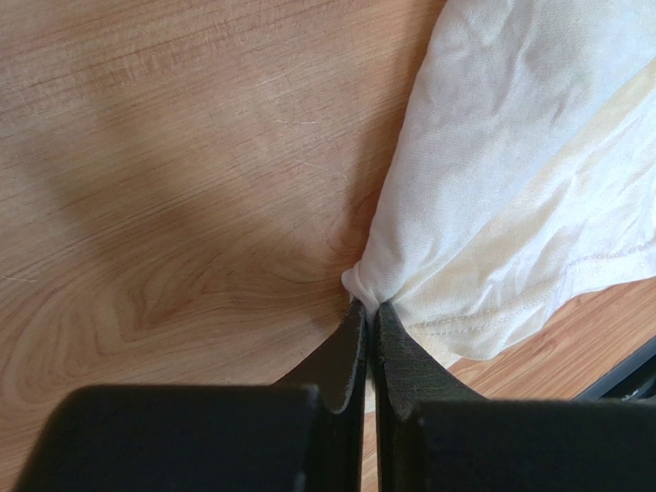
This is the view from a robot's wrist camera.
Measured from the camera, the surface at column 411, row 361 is 90 mm away.
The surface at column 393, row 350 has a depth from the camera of 97 mm.
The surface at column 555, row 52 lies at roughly 140 mm from the camera.
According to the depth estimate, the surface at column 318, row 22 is 113 mm from the camera.
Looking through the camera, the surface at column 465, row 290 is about 164 mm away.
